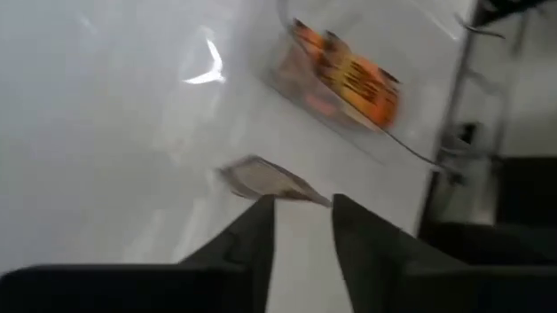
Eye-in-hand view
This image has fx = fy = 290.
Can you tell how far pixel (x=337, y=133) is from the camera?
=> The camera is 348 millimeters from pixel (x=337, y=133).
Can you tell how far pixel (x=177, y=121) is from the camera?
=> The camera is 276 millimeters from pixel (x=177, y=121).
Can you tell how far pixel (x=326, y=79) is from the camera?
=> The camera is 314 millimeters from pixel (x=326, y=79).
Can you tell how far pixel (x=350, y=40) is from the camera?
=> The camera is 357 millimeters from pixel (x=350, y=40).
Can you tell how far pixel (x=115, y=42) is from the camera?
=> The camera is 256 millimeters from pixel (x=115, y=42).
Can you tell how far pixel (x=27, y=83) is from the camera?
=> The camera is 231 millimeters from pixel (x=27, y=83).
